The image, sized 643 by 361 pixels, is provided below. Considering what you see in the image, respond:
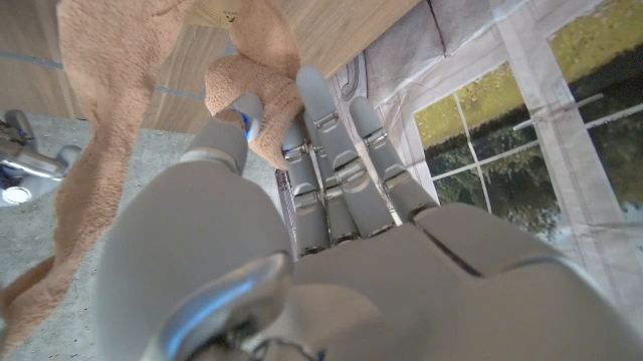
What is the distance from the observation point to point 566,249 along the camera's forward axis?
0.862 ft

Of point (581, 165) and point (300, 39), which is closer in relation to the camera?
point (581, 165)

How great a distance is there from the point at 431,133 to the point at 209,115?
2.009 ft

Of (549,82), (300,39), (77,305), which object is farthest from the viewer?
(77,305)

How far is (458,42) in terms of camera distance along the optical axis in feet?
1.268

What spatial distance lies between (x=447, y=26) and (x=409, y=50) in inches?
2.89

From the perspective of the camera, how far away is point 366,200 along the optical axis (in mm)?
101

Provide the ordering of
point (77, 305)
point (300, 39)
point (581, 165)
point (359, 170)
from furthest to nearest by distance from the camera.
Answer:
point (77, 305) → point (300, 39) → point (581, 165) → point (359, 170)

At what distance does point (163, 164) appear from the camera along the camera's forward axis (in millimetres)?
703

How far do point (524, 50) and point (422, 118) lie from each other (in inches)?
6.25

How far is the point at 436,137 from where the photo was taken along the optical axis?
16.46 inches

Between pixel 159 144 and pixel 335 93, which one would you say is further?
pixel 159 144

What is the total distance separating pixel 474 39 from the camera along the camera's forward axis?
0.368m

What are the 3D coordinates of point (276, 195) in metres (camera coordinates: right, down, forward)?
(-0.169, 0.036, 0.948)

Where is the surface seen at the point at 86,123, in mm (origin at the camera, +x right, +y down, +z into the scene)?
(-620, -154, 604)

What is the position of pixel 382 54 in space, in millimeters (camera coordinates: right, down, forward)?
(150, -276, 512)

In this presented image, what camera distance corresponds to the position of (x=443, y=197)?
407 mm

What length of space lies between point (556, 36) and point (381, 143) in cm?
36.3

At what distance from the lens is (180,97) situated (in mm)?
577

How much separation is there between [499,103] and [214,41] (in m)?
0.511

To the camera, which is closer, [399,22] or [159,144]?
[399,22]

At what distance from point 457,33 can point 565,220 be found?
310 mm

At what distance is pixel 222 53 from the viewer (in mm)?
468
